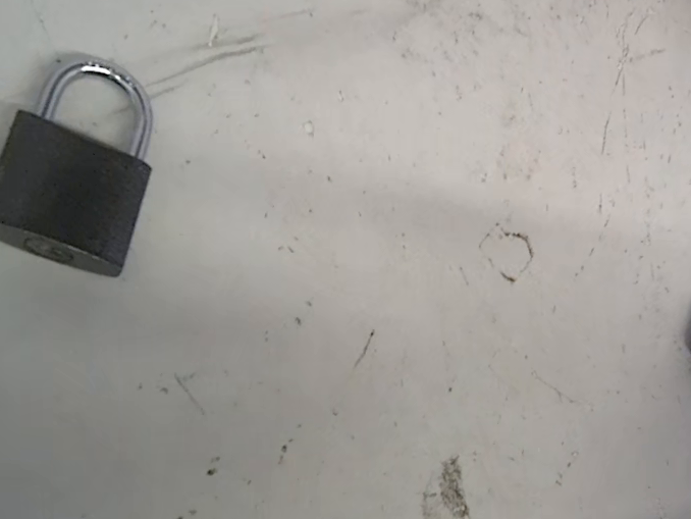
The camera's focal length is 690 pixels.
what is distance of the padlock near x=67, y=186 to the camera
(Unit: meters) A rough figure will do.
0.16 meters.
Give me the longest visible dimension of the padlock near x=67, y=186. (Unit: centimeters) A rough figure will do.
5 centimeters.
